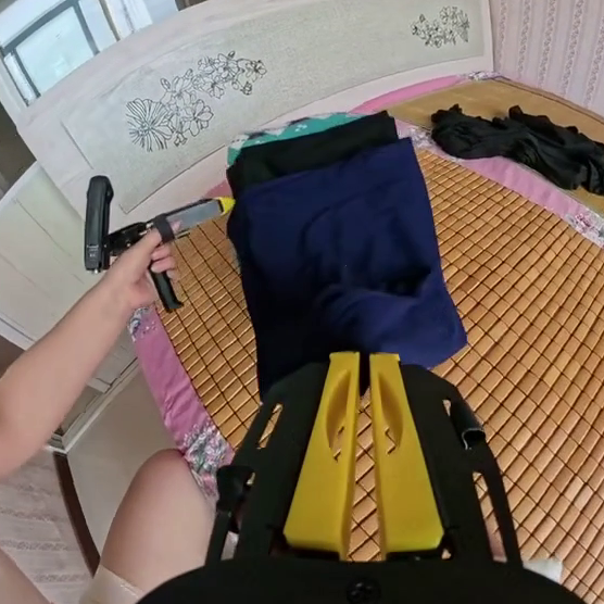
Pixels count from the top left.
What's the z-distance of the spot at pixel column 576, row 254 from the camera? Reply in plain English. Depth: 48.3 cm.
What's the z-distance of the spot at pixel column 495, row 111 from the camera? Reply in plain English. Depth: 90.7 cm.
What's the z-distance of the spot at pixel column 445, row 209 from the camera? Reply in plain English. Depth: 64.7 cm.
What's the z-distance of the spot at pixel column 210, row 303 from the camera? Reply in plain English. Depth: 58.7 cm.
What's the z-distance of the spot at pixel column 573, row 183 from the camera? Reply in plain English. Depth: 60.4 cm.
